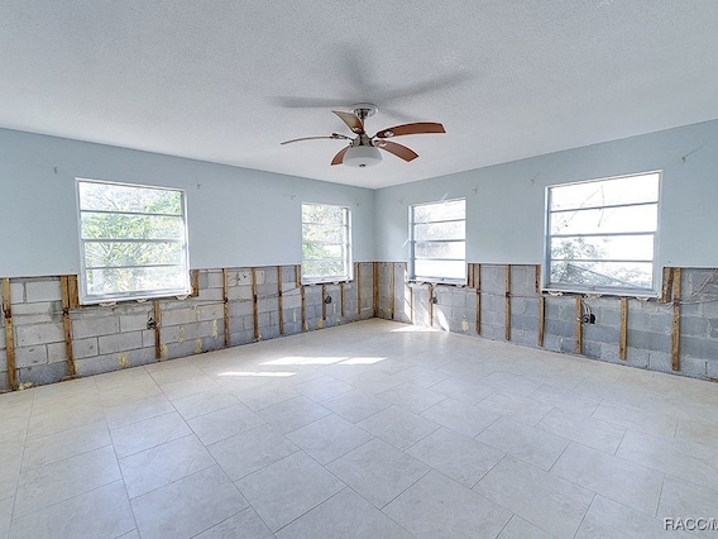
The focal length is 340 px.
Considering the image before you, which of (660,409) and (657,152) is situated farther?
(657,152)

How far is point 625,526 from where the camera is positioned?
6.07ft

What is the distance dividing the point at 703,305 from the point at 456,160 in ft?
11.2

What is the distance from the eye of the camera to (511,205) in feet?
17.5

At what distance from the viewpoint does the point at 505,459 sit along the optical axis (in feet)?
7.99

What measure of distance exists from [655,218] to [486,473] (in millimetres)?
3902

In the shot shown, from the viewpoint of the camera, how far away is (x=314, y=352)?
16.5ft

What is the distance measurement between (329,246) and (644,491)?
5601 mm

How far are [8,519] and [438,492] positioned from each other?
250 cm

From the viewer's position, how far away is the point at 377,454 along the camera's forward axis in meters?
2.50

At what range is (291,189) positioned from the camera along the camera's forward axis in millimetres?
6083

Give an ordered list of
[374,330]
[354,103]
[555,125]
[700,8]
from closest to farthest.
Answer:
[700,8]
[354,103]
[555,125]
[374,330]

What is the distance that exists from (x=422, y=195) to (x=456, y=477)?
17.0 ft

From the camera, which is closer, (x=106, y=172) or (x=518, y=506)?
(x=518, y=506)

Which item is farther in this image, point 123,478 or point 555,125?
point 555,125

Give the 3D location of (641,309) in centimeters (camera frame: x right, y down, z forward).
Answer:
(349, 49, 428)

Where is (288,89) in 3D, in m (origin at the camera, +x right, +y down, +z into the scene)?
(-0.59, -1.51, 2.84)

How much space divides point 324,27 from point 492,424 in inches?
127

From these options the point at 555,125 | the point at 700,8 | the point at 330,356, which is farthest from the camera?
the point at 330,356

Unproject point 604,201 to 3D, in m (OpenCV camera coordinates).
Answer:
(3.26, -0.90, 4.59)

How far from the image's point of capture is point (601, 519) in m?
1.90

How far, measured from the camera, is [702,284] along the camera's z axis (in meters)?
3.90

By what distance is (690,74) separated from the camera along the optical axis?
2731 millimetres
